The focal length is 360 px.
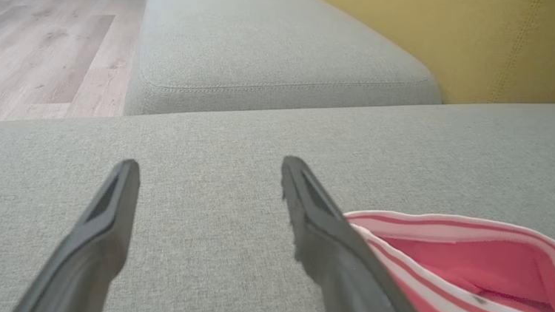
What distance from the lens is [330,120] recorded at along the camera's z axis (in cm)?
42.7

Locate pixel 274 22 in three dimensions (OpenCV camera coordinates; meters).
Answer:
(-0.006, -0.286, 0.773)

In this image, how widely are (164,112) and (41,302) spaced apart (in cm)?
52.9

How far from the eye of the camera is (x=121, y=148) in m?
0.33

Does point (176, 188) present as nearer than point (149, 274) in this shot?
No

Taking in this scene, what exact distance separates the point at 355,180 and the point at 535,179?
16.0 centimetres

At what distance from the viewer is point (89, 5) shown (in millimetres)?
2247

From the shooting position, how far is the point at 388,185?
0.32m

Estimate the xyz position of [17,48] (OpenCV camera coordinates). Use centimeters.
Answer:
(-123.3, -51.5, 150.4)

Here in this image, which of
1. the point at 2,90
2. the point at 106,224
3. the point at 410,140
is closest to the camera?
the point at 106,224

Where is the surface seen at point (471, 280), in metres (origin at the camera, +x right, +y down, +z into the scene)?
(0.107, 0.070, 0.227)

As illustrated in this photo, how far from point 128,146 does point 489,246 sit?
0.29m

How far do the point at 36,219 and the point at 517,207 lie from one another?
1.212 ft

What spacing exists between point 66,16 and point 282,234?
7.694ft

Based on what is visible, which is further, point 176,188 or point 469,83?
point 469,83

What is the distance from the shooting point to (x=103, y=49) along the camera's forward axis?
1570 millimetres

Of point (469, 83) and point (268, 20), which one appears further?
point (268, 20)

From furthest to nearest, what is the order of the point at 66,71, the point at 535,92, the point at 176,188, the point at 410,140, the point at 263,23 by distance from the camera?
the point at 66,71 > the point at 263,23 > the point at 535,92 > the point at 410,140 > the point at 176,188

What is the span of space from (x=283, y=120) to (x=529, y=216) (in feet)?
0.75

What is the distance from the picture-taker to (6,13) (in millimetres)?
1978

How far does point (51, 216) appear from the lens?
248 mm

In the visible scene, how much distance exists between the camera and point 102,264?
0.07m

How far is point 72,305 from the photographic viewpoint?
0.189 ft
